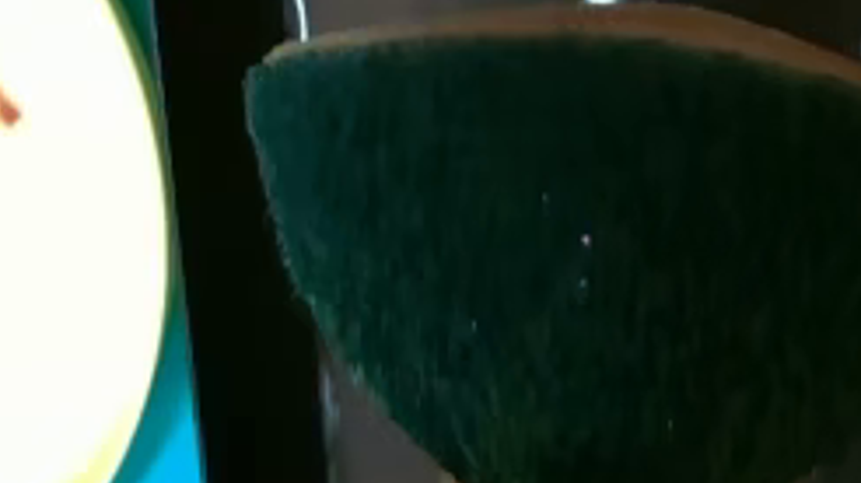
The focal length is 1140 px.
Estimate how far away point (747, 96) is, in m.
0.077
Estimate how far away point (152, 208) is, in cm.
21.7
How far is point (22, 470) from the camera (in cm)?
23.2
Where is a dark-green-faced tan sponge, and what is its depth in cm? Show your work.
Location: (642, 222)
Edges: (447, 22), (841, 453)
Apparent span = √((841 - 447)² + (453 - 22)²) = 584 px
Real span ≈ 4.1 cm
Distance = focal length · real span / apparent span = 1140 · 4.1 / 584 = 8.0 cm
